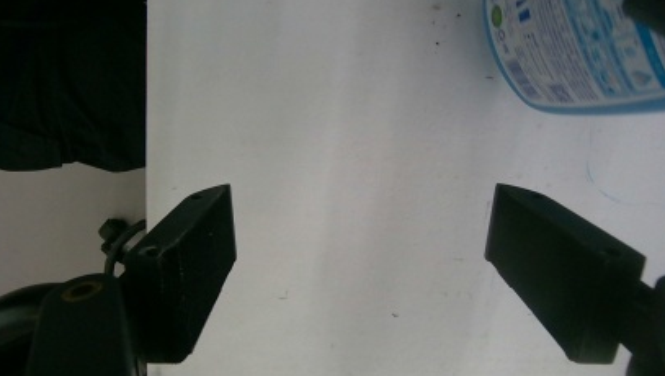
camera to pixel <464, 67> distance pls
232 millimetres
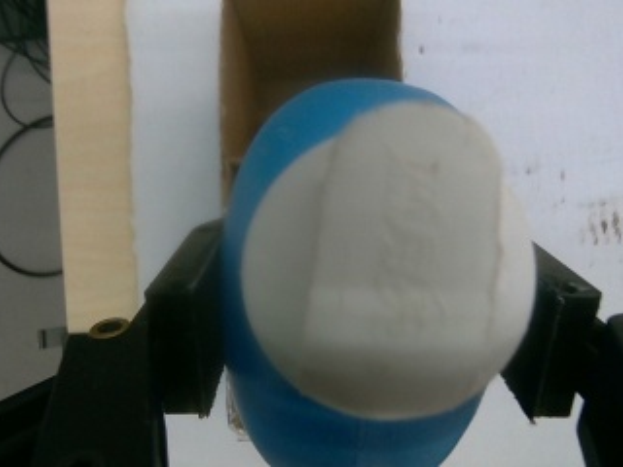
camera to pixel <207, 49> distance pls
396 millimetres
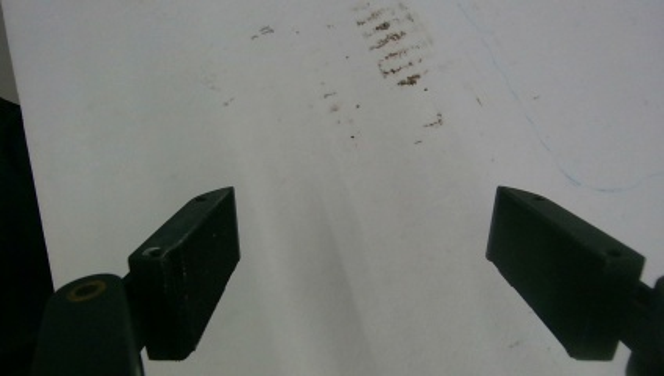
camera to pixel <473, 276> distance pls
193 millimetres
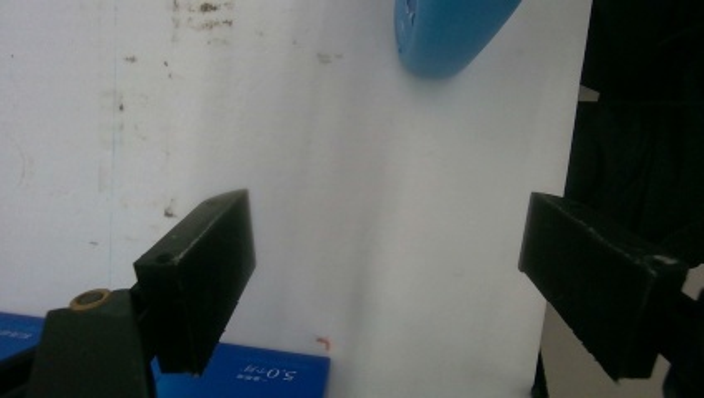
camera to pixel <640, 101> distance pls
341 millimetres
